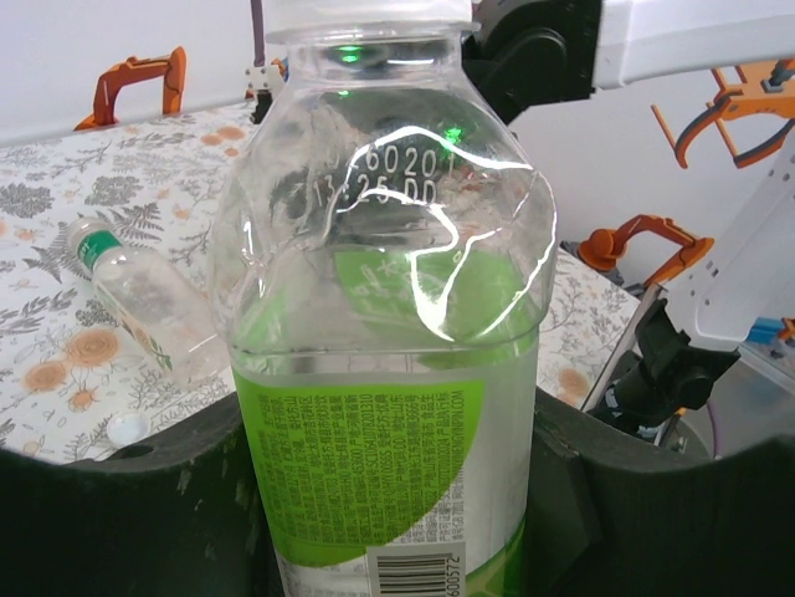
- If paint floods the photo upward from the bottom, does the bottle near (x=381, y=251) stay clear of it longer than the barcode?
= yes
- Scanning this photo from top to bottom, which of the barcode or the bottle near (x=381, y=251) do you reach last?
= the barcode
